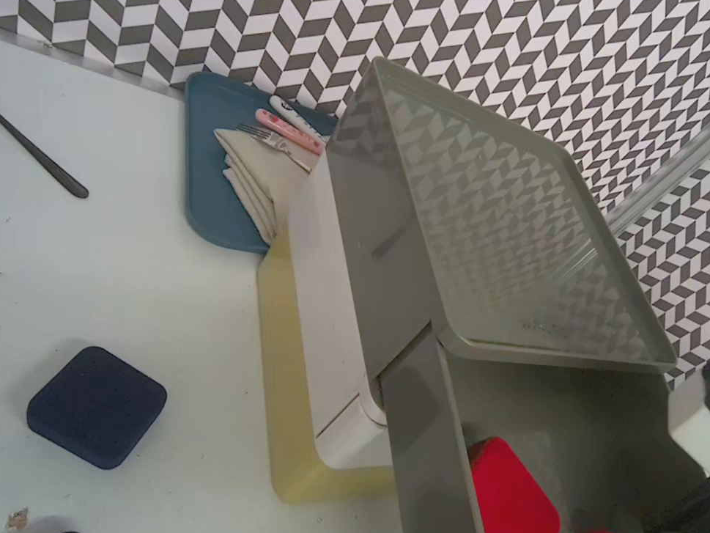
Measure the straight-line distance from the dark blue tray at column 214, row 181 to the surface at column 557, row 196. I need it in cm. -> In the real scene, the dark blue tray at column 214, row 181 and the surface at column 557, row 196 are separated by 30.5 centimetres, point to point.
When you look at this picture and think about how far things are from the camera, which would you say is nearer, the surface at column 313, row 307 or the dark blue tray at column 214, row 181? -> Between the dark blue tray at column 214, row 181 and the surface at column 313, row 307, the nearer to the camera turns out to be the surface at column 313, row 307.
Judging from the image, how far is the surface at column 100, row 410 from the surface at column 198, row 224 (cm)? -> The straight-line distance between the surface at column 100, row 410 and the surface at column 198, row 224 is 16.3 centimetres.
Distance from the surface at column 313, row 307 to the surface at column 627, row 281 (cm)? -> The distance of the surface at column 627, row 281 from the surface at column 313, row 307 is about 22.8 centimetres.
At what distance from the camera does the surface at column 557, row 196 appear (cm)? -> The distance between the lens and the surface at column 557, row 196 is 36.7 centimetres.
quick check: the surface at column 198, row 224 or the surface at column 703, row 506 closer to cam? -> For the surface at column 198, row 224 versus the surface at column 703, row 506, closer to the camera is the surface at column 703, row 506.
